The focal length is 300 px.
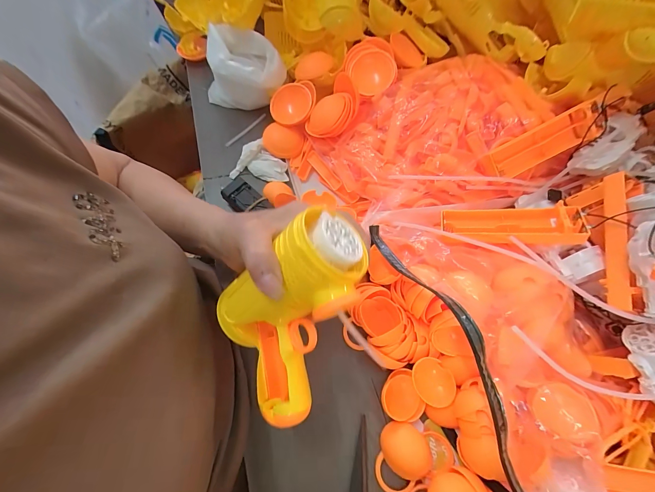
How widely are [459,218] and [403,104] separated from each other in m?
0.146

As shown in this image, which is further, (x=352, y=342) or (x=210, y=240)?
(x=352, y=342)

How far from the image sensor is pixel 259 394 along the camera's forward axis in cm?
23.5

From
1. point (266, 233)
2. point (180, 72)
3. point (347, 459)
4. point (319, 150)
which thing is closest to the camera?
point (266, 233)

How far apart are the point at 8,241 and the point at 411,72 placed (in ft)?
1.377

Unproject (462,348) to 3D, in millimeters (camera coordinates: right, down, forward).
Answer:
(119, 90, 259)

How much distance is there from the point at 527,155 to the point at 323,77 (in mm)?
260

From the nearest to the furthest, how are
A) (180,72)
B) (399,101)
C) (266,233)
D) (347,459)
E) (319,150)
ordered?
(266,233), (347,459), (399,101), (319,150), (180,72)

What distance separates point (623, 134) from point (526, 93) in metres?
0.098

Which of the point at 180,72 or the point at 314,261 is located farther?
the point at 180,72

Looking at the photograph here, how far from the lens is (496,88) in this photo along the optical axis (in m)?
0.318

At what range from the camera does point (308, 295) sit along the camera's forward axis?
0.624 feet

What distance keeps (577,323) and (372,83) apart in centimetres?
33.4

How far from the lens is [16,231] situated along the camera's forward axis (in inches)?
5.84

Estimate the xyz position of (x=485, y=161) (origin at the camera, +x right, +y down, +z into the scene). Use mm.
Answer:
(162, -86, 302)

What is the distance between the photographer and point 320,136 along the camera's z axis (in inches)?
14.55

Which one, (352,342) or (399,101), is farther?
(399,101)

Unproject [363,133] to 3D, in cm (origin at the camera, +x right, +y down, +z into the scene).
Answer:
(4.4, -13.6, 35.8)

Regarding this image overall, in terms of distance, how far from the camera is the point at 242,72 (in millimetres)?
371

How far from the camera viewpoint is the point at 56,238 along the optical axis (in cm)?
16.4

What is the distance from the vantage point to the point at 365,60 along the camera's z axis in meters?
0.363

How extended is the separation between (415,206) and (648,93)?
0.277m

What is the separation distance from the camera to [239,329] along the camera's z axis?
23.4 cm
